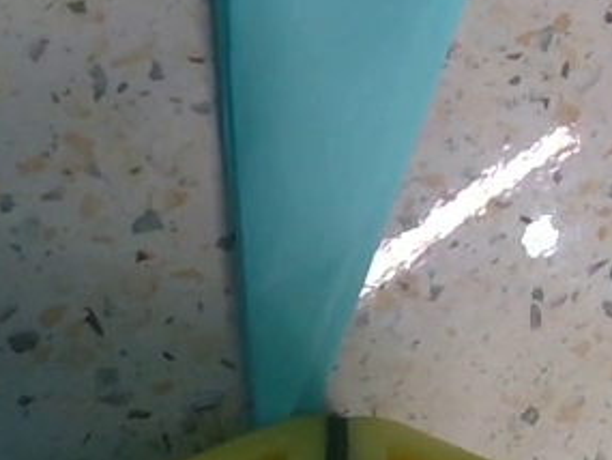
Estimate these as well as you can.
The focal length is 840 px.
1. Estimate how far from the lens the spot at (52, 448) is.
[A] 9 cm [B] 24 cm [C] 14 cm
[A] 9 cm
2. The spot at (127, 108) — depth?
[A] 18 cm [B] 8 cm
[B] 8 cm
3. The spot at (475, 54) from the spot at (127, 108), distance?
[A] 7 cm [B] 4 cm
[B] 4 cm
